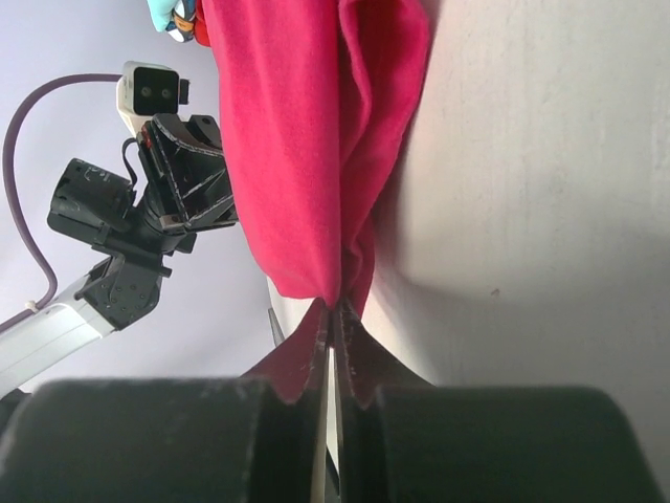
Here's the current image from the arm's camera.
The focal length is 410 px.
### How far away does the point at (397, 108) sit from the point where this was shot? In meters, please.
0.105 m

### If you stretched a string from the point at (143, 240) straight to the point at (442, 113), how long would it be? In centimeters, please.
36.9 cm

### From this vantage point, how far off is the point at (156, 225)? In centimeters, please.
38.2 cm

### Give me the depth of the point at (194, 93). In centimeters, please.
73.2 cm

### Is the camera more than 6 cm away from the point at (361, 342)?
yes

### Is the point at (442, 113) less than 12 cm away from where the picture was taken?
yes

